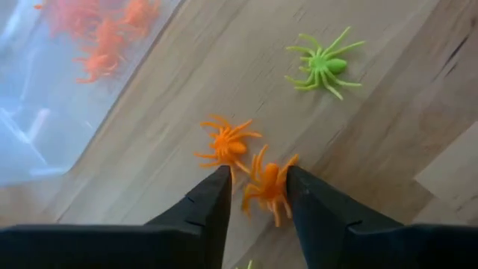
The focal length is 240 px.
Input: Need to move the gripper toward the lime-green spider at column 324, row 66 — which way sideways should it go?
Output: right
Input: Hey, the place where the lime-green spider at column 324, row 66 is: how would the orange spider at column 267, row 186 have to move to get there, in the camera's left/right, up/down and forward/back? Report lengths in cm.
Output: 2.5cm to the right, then 5.4cm up, then 0.7cm back
